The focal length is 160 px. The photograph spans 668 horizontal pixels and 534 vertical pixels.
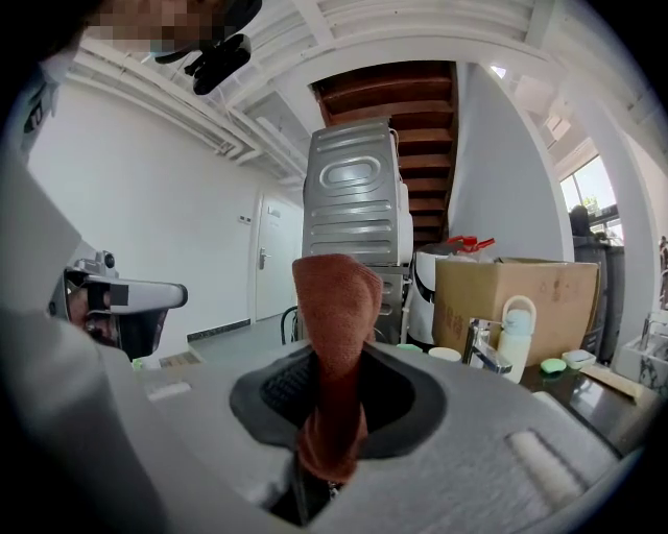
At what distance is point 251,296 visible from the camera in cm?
209.4

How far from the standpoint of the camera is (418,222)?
2.087 meters

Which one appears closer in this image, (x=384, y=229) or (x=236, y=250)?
(x=384, y=229)

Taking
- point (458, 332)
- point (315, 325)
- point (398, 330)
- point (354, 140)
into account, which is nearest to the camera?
point (315, 325)

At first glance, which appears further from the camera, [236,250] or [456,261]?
[236,250]

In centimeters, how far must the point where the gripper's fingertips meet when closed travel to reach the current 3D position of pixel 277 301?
276.6

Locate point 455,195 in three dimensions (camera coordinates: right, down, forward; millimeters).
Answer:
(1421, -824, 1555)

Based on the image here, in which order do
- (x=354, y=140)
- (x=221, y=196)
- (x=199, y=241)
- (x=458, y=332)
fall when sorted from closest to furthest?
1. (x=458, y=332)
2. (x=354, y=140)
3. (x=199, y=241)
4. (x=221, y=196)

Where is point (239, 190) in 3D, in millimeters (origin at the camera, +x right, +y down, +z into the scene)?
(-1356, -1016, 1858)

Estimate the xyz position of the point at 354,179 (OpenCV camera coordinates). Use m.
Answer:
(0.082, -0.414, 0.722)

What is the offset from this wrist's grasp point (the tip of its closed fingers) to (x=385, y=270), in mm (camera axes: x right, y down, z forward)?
(212, -23, 549)

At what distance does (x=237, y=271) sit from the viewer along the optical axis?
6.258 feet

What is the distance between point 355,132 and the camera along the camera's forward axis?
728 mm

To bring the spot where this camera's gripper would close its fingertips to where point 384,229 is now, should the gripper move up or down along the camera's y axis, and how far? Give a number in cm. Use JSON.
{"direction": "up", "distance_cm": 20.1}

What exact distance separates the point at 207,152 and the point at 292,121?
111.4cm

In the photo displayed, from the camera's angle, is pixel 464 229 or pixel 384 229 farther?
pixel 464 229

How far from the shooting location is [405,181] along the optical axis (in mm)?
1697

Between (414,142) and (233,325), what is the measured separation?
301.5cm

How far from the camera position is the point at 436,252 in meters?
1.161

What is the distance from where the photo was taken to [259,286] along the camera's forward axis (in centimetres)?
225.6

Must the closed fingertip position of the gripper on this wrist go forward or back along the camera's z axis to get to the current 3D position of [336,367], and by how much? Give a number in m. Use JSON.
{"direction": "back", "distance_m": 0.027}

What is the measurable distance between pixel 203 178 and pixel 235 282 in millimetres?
1352

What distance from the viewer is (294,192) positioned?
2949 millimetres

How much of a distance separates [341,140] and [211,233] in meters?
1.748

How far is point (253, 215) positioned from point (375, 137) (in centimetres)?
203.3

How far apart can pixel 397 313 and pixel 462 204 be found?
168.3 cm

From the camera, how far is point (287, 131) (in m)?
1.624
